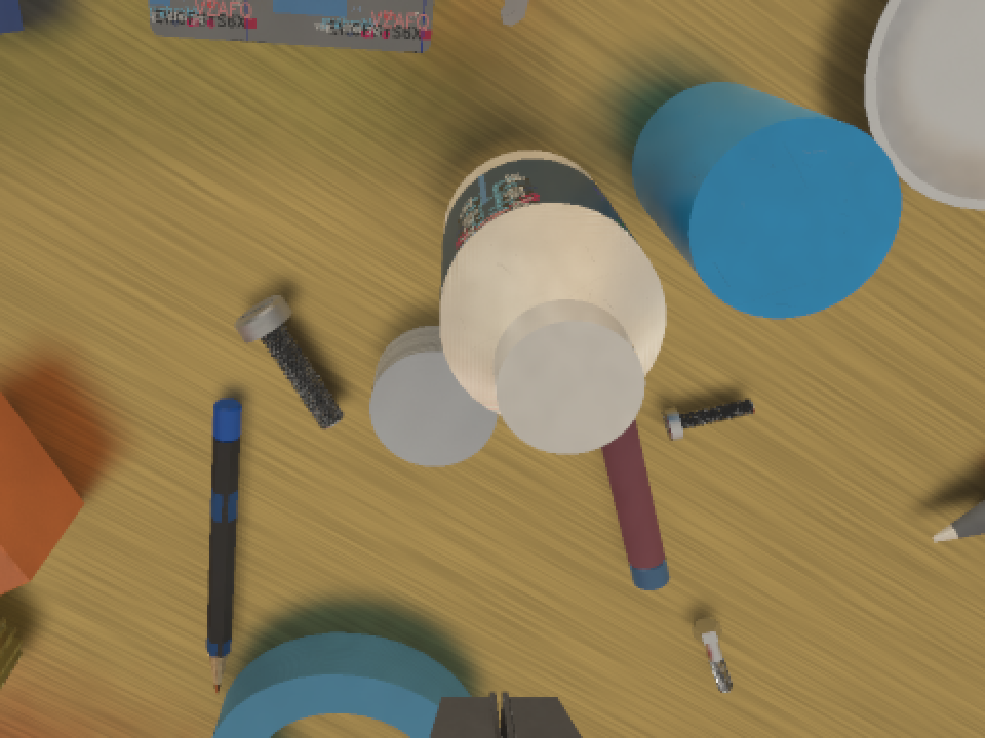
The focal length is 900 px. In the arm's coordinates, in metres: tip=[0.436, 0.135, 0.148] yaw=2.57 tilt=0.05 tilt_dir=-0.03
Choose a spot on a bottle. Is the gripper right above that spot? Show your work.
Bottle: pixel (546, 302)
Going straight down, the gripper lands at: (476, 370)
Error right in the picture: about 0.013 m
Error up in the picture: about 0.022 m
Picture right, in the arm's axes = (cos(yaw), sin(yaw)) = (cos(2.57), sin(2.57)) = (-0.841, 0.541)
Picture up, in the arm's axes = (-sin(yaw), cos(yaw)) = (-0.541, -0.841)
Move = error right * picture right + error up * picture up = 0.013 * (-0.841, 0.541) + 0.022 * (-0.541, -0.841) = (-0.023, -0.011) m
Target = tip + move = (0.436, 0.135) + (-0.023, -0.011) = (0.413, 0.124) m
Distance to move = sqrt((-0.023)^2 + (-0.011)^2) = 0.025 m
Lined up (within 0.02 m)? 0.025 >= 0.02, so no
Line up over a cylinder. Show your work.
Cylinder: pixel (425, 404)
Going straight down, the gripper lands at: (476, 370)
Error right in the picture: about -0.014 m
Error up in the picture: about -0.045 m
Picture right, in the arm's axes = (cos(yaw), sin(yaw)) = (cos(2.57), sin(2.57)) = (-0.841, 0.541)
Picture up, in the arm's axes = (-sin(yaw), cos(yaw)) = (-0.541, -0.841)
Move = error right * picture right + error up * picture up = -0.014 * (-0.841, 0.541) + (-0.045) * (-0.541, -0.841) = (0.036, 0.030) m
Target = tip + move = (0.436, 0.135) + (0.036, 0.030) = (0.472, 0.165) m
Distance to move = sqrt(0.036^2 + 0.030^2) = 0.047 m
Lined up to begin with (within 0.02 m)? 0.047 >= 0.02, so no
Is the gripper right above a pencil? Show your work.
Pencil: pixel (222, 531)
Going straight down, the gripper lands at: (476, 370)
Error right in the picture: about -0.090 m
Error up in the picture: about -0.106 m
Picture right, in the arm's axes = (cos(yaw), sin(yaw)) = (cos(2.57), sin(2.57)) = (-0.841, 0.541)
Picture up, in the arm's axes = (-sin(yaw), cos(yaw)) = (-0.541, -0.841)
Move = error right * picture right + error up * picture up = -0.090 * (-0.841, 0.541) + (-0.106) * (-0.541, -0.841) = (0.133, 0.040) m
Target = tip + move = (0.436, 0.135) + (0.133, 0.040) = (0.569, 0.175) m
Distance to move = sqrt(0.133^2 + 0.040^2) = 0.139 m
Lined up (within 0.02 m)? 0.139 >= 0.02, so no
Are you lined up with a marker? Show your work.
Marker: pixel (637, 509)
Going straight down, the gripper lands at: (476, 370)
Error right in the picture: about 0.061 m
Error up in the picture: about -0.089 m
Picture right, in the arm's axes = (cos(yaw), sin(yaw)) = (cos(2.57), sin(2.57)) = (-0.841, 0.541)
Picture up, in the arm's axes = (-sin(yaw), cos(yaw)) = (-0.541, -0.841)
Move = error right * picture right + error up * picture up = 0.061 * (-0.841, 0.541) + (-0.089) * (-0.541, -0.841) = (-0.003, 0.108) m
Target = tip + move = (0.436, 0.135) + (-0.003, 0.108) = (0.433, 0.243) m
Distance to move = sqrt((-0.003)^2 + 0.108^2) = 0.108 m
Lined up (within 0.02 m)? 0.108 >= 0.02, so no
